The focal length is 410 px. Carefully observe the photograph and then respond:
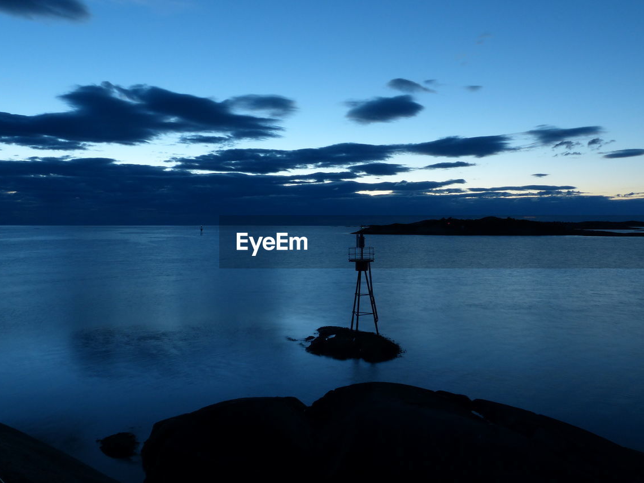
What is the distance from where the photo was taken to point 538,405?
62.2ft

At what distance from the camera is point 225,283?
2289 inches

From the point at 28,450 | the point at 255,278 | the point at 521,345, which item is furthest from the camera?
the point at 255,278

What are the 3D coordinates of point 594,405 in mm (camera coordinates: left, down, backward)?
(-12751, 7669, -18978)

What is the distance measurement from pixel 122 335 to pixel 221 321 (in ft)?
26.1

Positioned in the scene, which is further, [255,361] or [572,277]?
[572,277]

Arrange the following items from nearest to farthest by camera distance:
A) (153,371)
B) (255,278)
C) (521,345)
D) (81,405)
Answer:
(81,405) → (153,371) → (521,345) → (255,278)

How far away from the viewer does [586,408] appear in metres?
18.6

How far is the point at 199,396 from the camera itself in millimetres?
19973

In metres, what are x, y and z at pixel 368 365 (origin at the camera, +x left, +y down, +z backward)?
(-2.73, 7.23, -23.88)

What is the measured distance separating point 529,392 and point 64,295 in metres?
48.9

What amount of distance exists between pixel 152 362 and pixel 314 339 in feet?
33.6

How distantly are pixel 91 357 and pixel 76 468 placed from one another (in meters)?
14.7

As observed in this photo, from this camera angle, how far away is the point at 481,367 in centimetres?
2429

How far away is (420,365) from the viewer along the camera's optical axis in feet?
80.5

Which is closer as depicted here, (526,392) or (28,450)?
(28,450)

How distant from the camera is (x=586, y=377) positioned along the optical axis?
22.7m

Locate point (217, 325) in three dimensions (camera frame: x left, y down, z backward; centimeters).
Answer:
(881, 708, -3475)

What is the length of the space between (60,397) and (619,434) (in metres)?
24.8

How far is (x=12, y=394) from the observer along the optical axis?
2029 centimetres

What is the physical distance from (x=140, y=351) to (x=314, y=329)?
41.8 ft

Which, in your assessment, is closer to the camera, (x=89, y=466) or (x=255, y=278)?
(x=89, y=466)

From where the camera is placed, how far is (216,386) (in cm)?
2137
